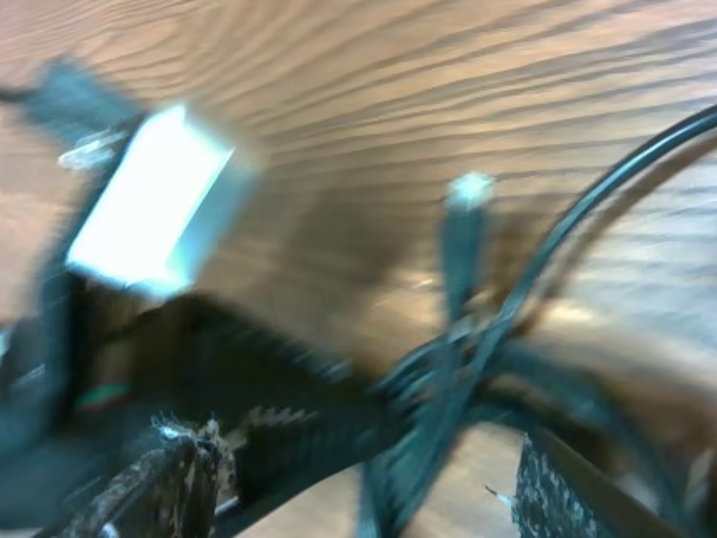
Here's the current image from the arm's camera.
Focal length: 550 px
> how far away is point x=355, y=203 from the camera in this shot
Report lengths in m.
It's roughly 0.22 m from the lens.
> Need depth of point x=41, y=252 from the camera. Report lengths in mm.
It's about 432 mm away.
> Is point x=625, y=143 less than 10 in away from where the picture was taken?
yes
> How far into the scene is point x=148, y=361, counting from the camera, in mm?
Depth: 138 mm.
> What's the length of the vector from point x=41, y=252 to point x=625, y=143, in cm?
Roughly 43 cm.
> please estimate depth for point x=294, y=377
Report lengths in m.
Approximately 0.16 m.
